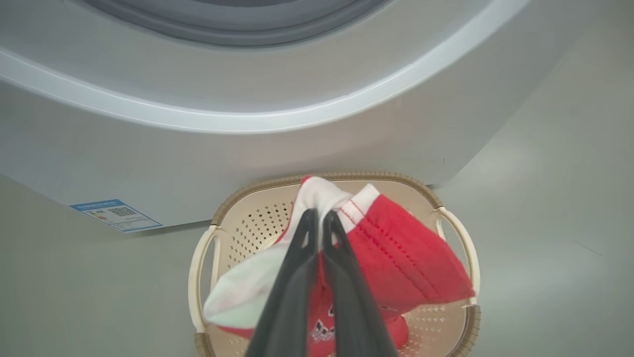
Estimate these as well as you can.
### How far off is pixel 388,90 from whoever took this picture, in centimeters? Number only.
22.7

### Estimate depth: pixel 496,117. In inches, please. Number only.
11.3

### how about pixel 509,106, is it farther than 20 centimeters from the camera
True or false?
true

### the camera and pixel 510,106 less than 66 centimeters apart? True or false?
true

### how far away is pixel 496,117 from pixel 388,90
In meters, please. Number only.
0.160

